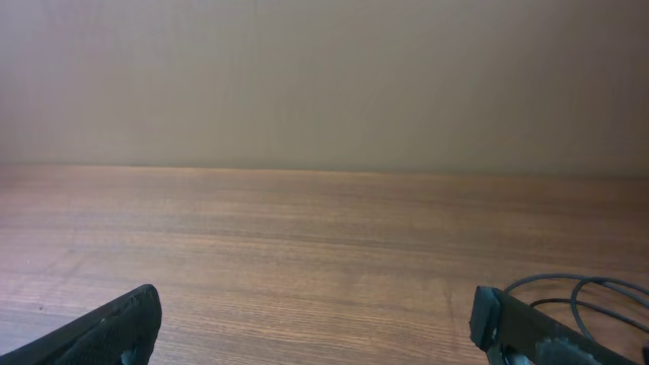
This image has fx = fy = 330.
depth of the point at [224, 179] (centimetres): 62
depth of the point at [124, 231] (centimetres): 48
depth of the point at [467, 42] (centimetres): 52
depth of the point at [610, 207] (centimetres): 48
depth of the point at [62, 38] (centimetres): 61
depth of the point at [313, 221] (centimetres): 48
